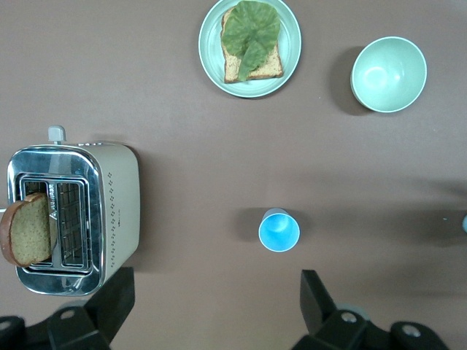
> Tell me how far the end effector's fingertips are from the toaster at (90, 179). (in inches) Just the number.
14.2
